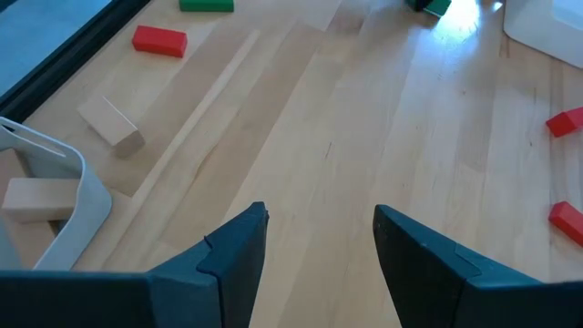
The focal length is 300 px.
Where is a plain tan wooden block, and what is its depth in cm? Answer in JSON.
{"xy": [102, 115], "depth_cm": 30.4}
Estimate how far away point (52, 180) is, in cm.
25.6
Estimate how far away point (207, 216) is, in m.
0.31
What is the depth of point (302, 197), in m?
0.34
